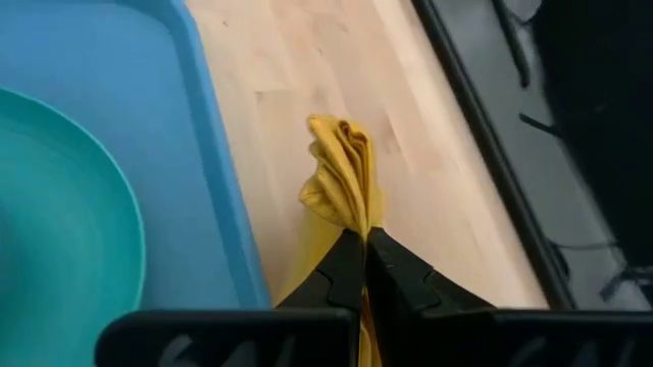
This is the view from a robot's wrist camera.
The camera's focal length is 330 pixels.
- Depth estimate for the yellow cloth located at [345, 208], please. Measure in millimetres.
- approximately 104 millimetres
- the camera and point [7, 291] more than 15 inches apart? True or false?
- false
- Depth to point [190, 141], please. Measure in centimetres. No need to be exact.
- approximately 28 centimetres
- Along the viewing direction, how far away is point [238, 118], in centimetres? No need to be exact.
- approximately 30 centimetres
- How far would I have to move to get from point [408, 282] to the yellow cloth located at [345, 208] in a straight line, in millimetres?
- approximately 40 millimetres
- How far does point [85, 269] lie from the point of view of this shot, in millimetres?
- approximately 212 millimetres
